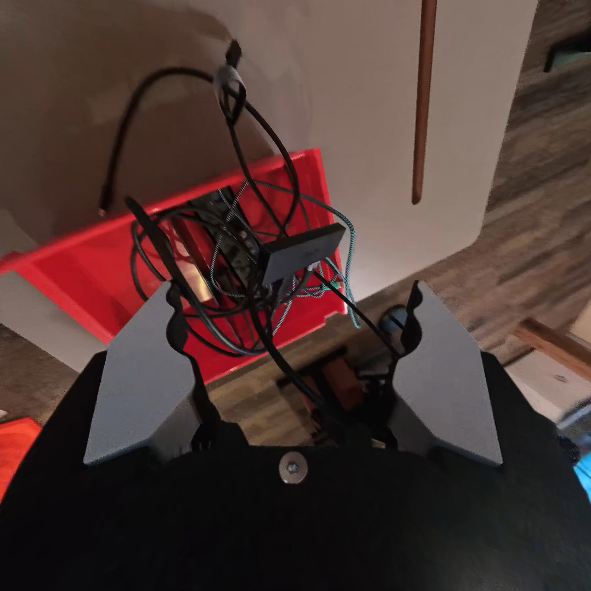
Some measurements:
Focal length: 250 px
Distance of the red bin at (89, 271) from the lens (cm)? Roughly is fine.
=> Estimated at 29 cm.
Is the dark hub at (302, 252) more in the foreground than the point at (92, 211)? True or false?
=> True.
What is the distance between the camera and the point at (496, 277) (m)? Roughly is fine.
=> Estimated at 2.06 m.
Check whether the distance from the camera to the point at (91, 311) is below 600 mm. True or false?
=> True.
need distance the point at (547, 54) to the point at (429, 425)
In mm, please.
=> It's about 1913 mm.
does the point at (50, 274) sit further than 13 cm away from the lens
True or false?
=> True.
